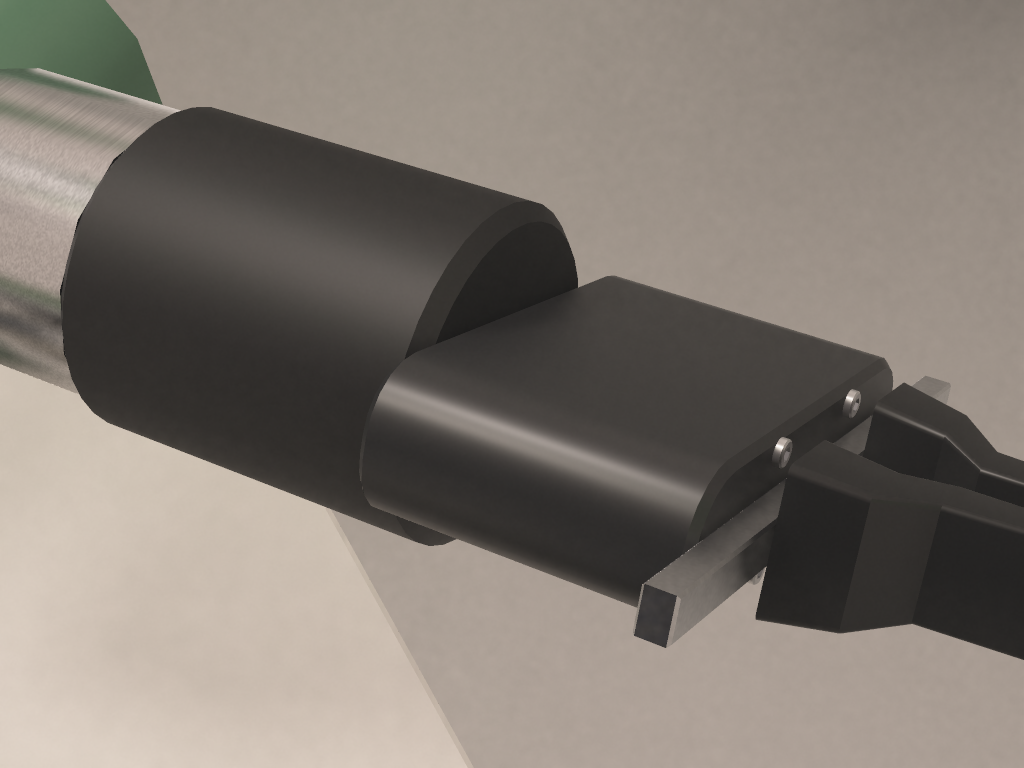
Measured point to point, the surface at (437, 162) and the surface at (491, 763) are 2 feet apart.
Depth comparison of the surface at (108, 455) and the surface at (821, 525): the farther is the surface at (108, 455).
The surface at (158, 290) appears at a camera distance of 1 foot.
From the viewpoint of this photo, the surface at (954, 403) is 5 feet away.
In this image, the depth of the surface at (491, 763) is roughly 4 feet.
